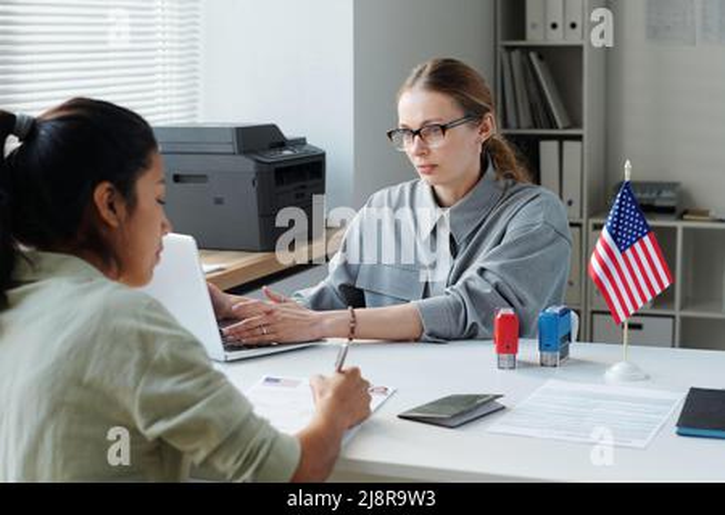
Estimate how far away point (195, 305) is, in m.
2.38
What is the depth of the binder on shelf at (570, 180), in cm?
483.2
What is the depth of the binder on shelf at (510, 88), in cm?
497.7
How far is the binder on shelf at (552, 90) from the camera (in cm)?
489.5
